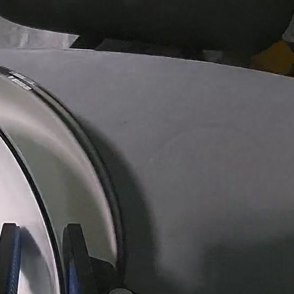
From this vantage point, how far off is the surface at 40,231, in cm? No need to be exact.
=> 11
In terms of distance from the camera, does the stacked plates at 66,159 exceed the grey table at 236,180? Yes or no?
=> no
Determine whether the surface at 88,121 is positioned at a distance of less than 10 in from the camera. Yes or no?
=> yes
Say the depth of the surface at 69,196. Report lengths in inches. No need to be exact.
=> 5
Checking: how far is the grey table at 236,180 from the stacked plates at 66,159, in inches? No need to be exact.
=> 3
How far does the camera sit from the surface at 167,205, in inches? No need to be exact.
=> 6
